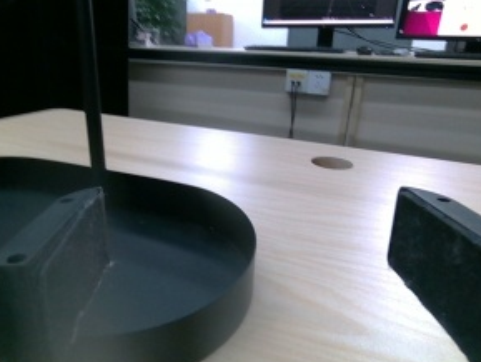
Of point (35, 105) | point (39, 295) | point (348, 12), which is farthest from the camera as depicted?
point (348, 12)

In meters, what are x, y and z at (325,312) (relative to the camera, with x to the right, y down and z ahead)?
(0.046, 0.071, 0.199)

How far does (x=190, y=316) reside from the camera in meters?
0.147

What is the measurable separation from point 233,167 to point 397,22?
1491mm

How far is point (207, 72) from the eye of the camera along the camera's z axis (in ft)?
5.220

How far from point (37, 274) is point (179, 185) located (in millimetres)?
206

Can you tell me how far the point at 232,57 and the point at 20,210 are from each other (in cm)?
132.6

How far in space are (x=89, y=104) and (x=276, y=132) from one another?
1.338 meters

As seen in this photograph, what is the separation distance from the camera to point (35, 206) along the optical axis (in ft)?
0.948

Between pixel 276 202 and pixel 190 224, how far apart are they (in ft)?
0.308

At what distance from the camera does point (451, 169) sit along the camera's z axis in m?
0.445

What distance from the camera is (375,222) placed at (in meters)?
0.304

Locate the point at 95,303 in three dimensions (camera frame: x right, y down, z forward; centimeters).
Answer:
(-7.8, 6.5, 18.9)

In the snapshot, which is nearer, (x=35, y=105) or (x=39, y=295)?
(x=39, y=295)

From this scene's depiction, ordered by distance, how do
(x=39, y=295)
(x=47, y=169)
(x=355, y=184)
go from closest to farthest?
(x=39, y=295) < (x=47, y=169) < (x=355, y=184)

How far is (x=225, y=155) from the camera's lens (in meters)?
0.459

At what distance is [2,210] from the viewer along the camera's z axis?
27.9 cm

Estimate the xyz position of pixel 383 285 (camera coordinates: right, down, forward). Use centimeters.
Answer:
(8.6, 6.4, 22.4)

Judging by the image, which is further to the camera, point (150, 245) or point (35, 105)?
point (35, 105)

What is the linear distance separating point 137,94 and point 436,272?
1.832 m

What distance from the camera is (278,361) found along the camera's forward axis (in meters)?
0.166

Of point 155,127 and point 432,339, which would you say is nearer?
point 432,339

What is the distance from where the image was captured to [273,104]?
1.530 meters
